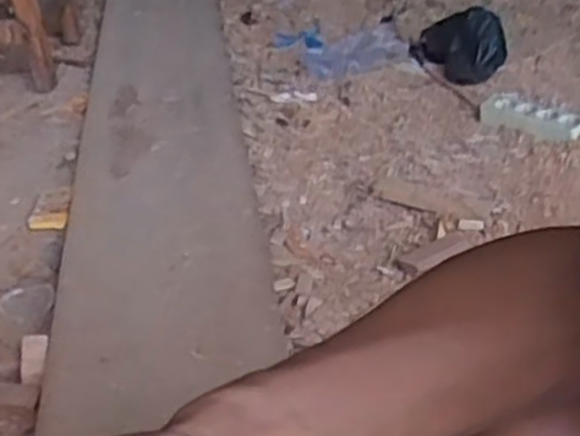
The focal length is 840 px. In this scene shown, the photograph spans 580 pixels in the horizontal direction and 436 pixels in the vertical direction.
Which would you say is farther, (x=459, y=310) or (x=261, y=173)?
(x=261, y=173)

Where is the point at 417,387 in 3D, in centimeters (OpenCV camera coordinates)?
(5.4, 7.2, 34.9)

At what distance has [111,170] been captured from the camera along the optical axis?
4.583ft

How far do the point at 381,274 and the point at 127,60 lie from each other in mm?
824

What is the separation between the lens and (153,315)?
101.4 centimetres

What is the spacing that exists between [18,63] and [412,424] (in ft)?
5.434

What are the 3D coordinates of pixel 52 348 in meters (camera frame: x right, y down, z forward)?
(-0.284, 0.156, 1.004)

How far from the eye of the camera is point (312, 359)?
0.353 m

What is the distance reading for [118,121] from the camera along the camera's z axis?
1.597m

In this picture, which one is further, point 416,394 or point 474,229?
point 474,229

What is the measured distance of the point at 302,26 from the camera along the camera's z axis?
6.802 ft

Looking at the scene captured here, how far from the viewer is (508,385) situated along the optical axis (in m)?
0.357

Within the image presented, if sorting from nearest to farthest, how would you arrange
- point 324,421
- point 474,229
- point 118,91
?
point 324,421 → point 474,229 → point 118,91

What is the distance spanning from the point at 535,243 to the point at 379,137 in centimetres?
117.5

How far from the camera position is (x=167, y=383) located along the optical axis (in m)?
0.922

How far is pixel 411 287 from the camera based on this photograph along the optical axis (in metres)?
0.383

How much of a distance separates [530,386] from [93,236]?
92.7cm

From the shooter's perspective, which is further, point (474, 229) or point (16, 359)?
point (474, 229)

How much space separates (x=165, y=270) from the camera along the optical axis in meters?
1.107

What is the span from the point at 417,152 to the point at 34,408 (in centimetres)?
80.5

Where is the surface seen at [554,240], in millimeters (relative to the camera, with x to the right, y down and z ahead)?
(125, 11, 391)

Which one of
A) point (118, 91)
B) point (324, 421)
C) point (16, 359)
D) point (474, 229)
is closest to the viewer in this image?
point (324, 421)

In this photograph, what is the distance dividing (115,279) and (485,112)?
804 mm
